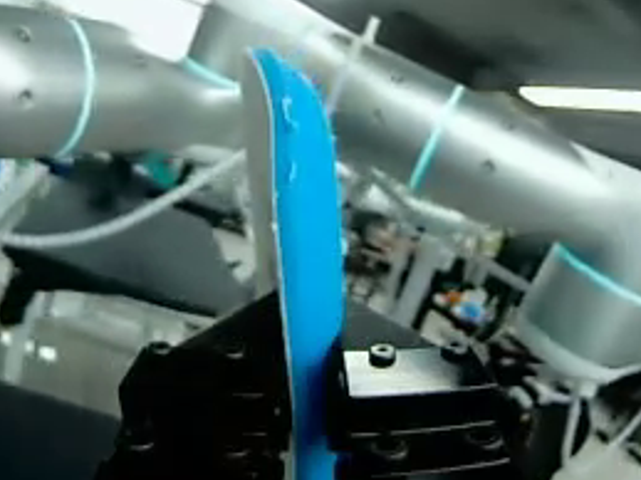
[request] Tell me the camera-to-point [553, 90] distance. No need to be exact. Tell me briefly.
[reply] It's roughly 4.4 metres from the lens.
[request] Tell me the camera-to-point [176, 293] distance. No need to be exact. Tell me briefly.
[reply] It's roughly 1.4 metres from the lens.
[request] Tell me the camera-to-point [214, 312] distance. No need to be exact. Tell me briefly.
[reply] It's roughly 1.4 metres from the lens.
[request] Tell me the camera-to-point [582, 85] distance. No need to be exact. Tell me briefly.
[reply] It's roughly 4.4 metres from the lens.
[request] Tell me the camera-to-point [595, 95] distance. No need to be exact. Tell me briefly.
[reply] It's roughly 4.0 metres from the lens.
